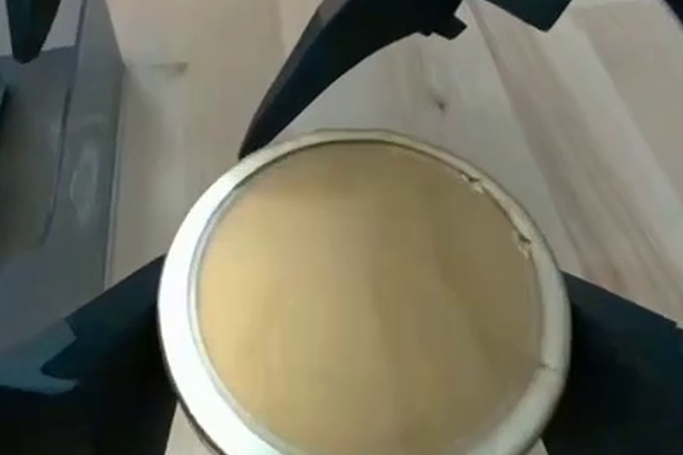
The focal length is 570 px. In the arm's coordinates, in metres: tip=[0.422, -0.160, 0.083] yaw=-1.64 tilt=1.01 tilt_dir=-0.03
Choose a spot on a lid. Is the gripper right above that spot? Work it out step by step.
Lid: pixel (365, 300)
Where the gripper would land: (330, 280)
Error right in the image ≈ 0.003 m
Error up in the image ≈ -0.017 m
Image right, in the arm's axes = (cos(yaw), sin(yaw)) = (cos(-1.64), sin(-1.64)) = (-0.069, -0.998)
Image up, in the arm's axes = (-sin(yaw), cos(yaw)) = (0.998, -0.069)
Move = error right · image right + error up · image up = 0.003 · (-0.069, -0.998) + (-0.017) · (0.998, -0.069) = (-0.017, -0.002) m
Goal = tip + move = (0.422, -0.160) + (-0.017, -0.002) = (0.405, -0.162) m
Length of the move = √((-0.017)² + (-0.002)²) = 0.017 m
Lined up (within 0.02 m)? 0.017 < 0.02, so yes
